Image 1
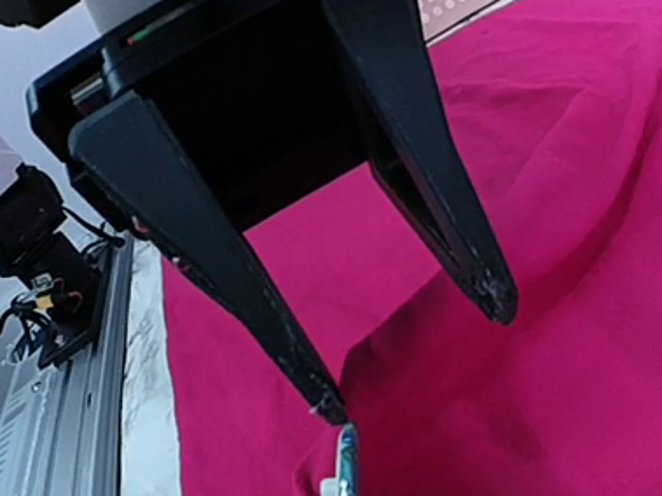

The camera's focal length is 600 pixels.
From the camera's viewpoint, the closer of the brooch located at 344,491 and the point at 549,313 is the brooch located at 344,491.
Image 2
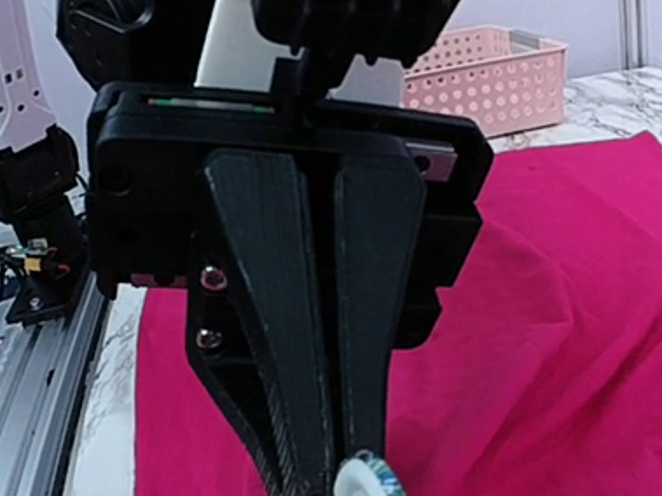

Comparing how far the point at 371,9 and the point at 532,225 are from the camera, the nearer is the point at 371,9.
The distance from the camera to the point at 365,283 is 11.1 centimetres.
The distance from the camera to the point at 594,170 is 47.4 centimetres.
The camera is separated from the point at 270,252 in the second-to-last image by 37.7 centimetres.
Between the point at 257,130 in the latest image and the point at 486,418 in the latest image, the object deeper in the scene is the point at 486,418 in the latest image.
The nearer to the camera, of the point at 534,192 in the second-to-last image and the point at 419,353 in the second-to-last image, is the point at 419,353 in the second-to-last image.
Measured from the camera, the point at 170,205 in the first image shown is 11.3 centimetres away.
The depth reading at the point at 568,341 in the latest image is 29.2 centimetres.
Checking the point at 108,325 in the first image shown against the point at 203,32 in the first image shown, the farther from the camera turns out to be the point at 108,325 in the first image shown.
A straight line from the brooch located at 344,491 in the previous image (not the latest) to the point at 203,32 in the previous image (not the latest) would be 9.6 centimetres long.
